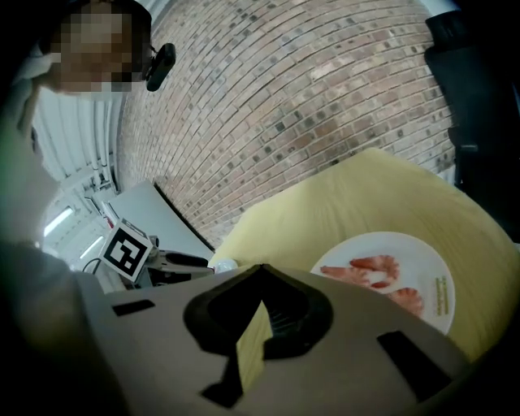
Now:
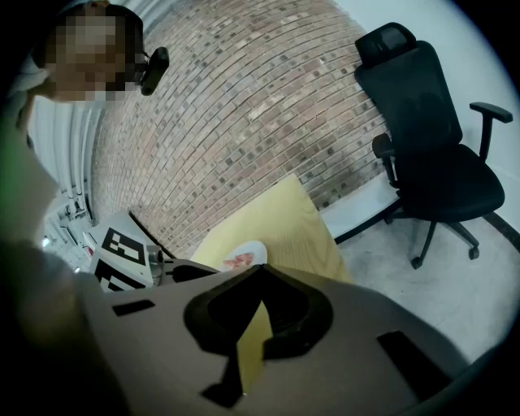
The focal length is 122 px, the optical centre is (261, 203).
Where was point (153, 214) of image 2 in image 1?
[179, 187]
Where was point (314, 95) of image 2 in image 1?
[385, 66]
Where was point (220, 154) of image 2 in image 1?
[270, 117]
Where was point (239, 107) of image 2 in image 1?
[298, 63]
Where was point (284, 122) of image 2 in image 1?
[354, 88]
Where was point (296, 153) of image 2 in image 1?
[364, 127]
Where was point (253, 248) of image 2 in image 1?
[388, 245]
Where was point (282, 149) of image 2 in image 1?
[349, 120]
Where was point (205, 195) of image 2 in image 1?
[244, 167]
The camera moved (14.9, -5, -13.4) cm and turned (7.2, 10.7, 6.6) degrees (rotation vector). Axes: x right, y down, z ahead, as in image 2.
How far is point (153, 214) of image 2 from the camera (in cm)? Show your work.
In image 1: (179, 187)
Lens distortion: too large to triangulate
Depth ≈ 102.4 cm
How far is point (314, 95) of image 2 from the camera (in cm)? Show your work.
In image 1: (385, 66)
Lens distortion: too large to triangulate
Depth ≈ 51.2 cm
